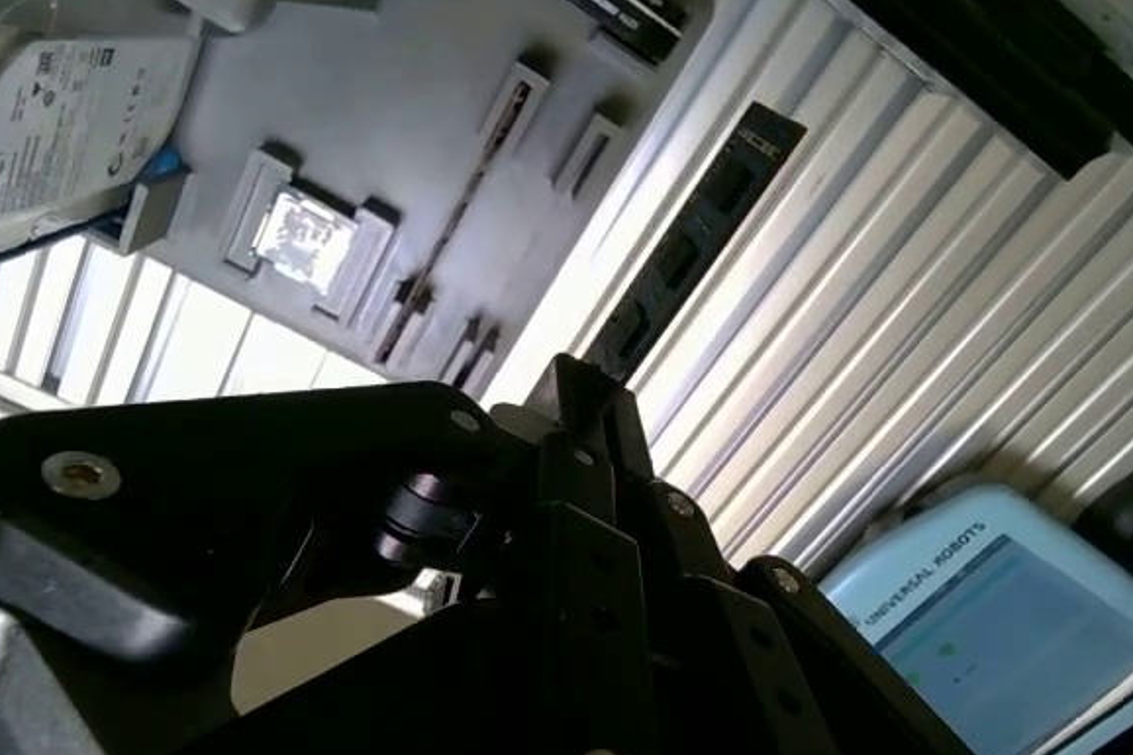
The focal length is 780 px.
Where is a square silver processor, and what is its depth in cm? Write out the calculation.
Location: (304, 240)
Endpoints: (264, 218), (344, 261)
Size in the image = √((344 − 264)² + (261 − 218)²) = 91 px
Physical size ≈ 3.8 cm
Depth = focal length × physical size ÷ size in the image = 780 × 3.8 ÷ 91 = 32.6 cm
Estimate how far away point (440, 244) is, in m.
0.35
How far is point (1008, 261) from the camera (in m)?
0.36
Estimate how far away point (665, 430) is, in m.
0.40
